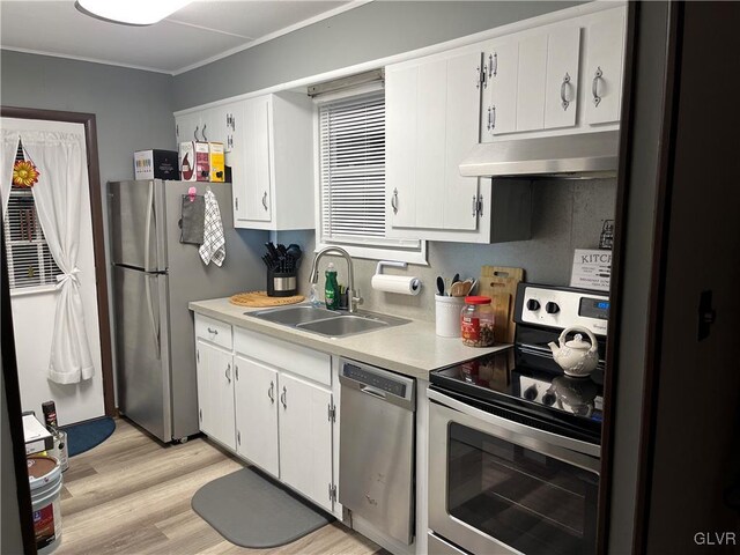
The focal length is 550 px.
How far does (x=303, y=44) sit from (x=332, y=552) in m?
2.56

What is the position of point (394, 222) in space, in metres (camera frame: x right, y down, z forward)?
(0.12, -0.26, 2.58)

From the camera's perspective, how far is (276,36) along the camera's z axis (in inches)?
124

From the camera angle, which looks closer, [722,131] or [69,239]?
[722,131]

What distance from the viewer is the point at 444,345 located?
7.68 feet

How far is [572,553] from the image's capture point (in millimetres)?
1618

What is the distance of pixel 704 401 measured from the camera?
1231mm

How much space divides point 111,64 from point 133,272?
1.46 metres

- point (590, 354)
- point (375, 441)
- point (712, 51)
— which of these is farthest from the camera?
point (375, 441)

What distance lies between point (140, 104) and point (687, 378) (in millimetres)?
3875

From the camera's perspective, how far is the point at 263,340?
9.32ft

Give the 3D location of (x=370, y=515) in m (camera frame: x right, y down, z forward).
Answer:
(0.00, 1.01, 2.33)

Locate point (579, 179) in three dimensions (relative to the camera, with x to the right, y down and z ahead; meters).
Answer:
(0.83, -0.38, 2.16)

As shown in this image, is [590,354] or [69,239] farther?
[69,239]

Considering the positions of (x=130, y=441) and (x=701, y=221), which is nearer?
(x=701, y=221)

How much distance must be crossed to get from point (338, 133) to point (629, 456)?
2593 millimetres

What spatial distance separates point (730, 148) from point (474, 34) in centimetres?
128

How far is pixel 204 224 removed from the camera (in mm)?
3365

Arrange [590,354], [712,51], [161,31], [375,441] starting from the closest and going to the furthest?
[712,51] < [590,354] < [375,441] < [161,31]

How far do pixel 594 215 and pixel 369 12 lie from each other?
1.44m

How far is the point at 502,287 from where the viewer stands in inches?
94.9

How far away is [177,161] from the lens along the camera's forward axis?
363cm

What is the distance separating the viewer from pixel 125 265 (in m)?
3.67
